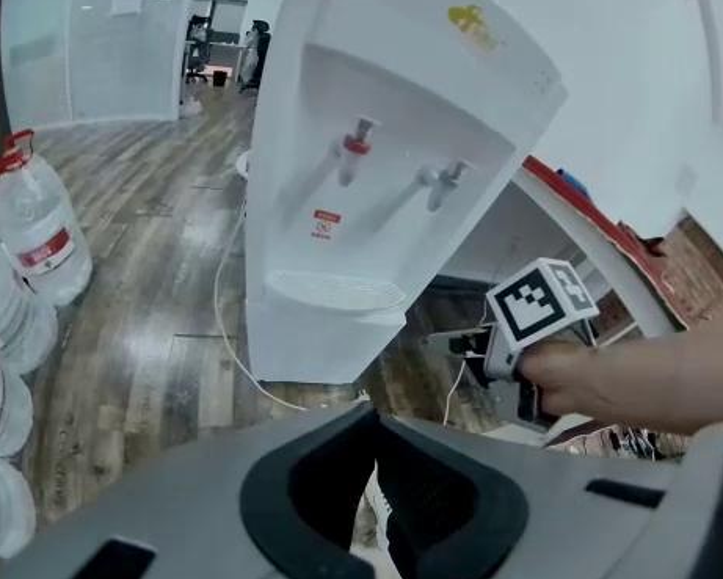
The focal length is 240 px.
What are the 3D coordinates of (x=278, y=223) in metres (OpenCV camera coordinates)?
(-0.104, -0.083, 0.287)

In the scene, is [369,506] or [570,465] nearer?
[570,465]

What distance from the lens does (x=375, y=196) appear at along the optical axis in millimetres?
292

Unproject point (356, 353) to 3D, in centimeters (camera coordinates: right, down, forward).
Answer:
(-1.2, 15.4, 55.5)

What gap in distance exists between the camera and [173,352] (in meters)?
0.604

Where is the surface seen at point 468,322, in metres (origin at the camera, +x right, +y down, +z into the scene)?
(0.559, 0.170, 1.166)

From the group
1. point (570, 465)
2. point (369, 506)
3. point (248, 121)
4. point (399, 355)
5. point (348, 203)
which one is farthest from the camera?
point (248, 121)

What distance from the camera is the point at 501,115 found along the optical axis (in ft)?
0.636

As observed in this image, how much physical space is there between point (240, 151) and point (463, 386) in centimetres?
210.1

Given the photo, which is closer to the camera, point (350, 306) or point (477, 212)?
point (477, 212)

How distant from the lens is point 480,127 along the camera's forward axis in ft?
0.680

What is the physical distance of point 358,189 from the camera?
279 millimetres

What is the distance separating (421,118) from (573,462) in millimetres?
270

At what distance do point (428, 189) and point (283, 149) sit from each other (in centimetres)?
18.2

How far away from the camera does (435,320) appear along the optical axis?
3.555ft

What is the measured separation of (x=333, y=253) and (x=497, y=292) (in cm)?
23.2

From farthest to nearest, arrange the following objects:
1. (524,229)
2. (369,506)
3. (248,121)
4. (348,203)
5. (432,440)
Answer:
1. (248,121)
2. (524,229)
3. (369,506)
4. (348,203)
5. (432,440)

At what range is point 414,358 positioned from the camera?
0.900m

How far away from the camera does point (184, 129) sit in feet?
5.331

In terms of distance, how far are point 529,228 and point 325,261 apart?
1145 millimetres

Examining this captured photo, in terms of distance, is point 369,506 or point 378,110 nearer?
point 378,110

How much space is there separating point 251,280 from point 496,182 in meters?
0.359

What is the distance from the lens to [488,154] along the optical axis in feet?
0.774
